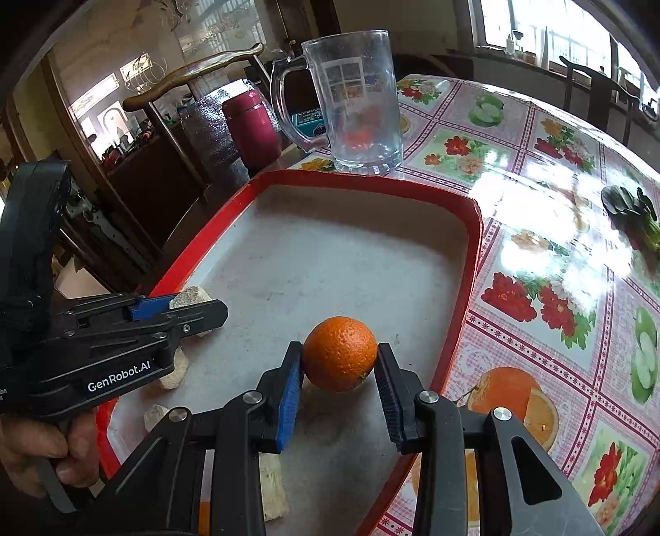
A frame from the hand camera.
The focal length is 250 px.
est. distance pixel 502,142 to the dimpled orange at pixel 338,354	315 mm
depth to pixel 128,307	135 mm
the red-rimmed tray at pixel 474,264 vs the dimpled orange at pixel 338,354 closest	the dimpled orange
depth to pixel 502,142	229 mm
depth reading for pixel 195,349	164 mm
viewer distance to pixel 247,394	78 mm
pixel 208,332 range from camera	169 mm
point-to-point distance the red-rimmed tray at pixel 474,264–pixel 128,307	228 mm
